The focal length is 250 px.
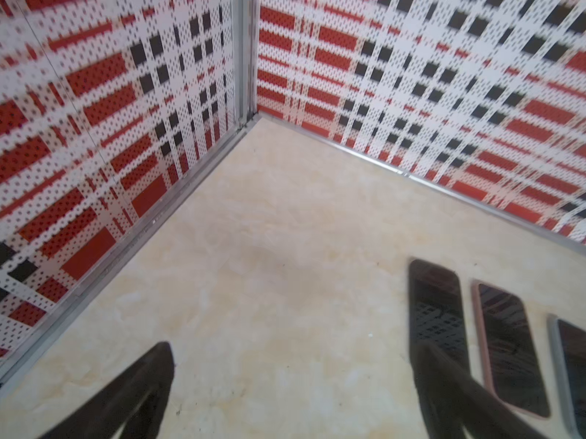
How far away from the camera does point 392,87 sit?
0.456m

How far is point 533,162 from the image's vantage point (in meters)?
0.456

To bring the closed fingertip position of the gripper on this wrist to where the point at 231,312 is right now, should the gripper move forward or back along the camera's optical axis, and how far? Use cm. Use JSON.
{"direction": "forward", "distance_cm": 21.5}

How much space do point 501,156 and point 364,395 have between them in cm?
47.5

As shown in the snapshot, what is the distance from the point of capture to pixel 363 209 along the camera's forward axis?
439 millimetres

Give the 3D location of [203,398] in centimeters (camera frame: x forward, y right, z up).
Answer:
(25.8, -9.3, -17.3)

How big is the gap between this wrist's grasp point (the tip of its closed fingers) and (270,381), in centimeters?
21.7

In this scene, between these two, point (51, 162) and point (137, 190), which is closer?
point (51, 162)

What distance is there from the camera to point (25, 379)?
244mm

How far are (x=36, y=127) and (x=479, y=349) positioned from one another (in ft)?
1.824

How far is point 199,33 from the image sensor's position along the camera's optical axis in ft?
1.228

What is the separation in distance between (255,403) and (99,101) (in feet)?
1.159

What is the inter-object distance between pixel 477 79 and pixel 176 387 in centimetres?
58.4

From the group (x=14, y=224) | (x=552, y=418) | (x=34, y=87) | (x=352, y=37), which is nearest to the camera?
(x=34, y=87)

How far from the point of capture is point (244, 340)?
294mm

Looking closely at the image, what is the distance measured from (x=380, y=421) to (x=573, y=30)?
523mm

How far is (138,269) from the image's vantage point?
1.049ft

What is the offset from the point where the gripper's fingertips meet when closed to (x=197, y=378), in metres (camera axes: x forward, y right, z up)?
(0.172, -0.102, -0.110)

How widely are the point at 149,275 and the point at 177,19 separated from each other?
319 millimetres

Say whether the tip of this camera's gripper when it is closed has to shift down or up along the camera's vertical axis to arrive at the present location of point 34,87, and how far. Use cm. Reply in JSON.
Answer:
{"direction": "up", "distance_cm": 16.0}

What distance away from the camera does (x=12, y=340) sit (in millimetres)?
286

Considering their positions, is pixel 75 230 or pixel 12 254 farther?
pixel 75 230

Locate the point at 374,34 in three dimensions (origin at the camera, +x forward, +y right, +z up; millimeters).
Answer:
(408, 136, 288)

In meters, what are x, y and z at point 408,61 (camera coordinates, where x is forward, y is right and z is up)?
(0.418, 0.197, 0.251)

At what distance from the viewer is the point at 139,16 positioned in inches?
11.04

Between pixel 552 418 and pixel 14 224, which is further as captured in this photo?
pixel 552 418

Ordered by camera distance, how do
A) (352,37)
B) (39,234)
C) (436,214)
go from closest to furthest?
(39,234)
(352,37)
(436,214)
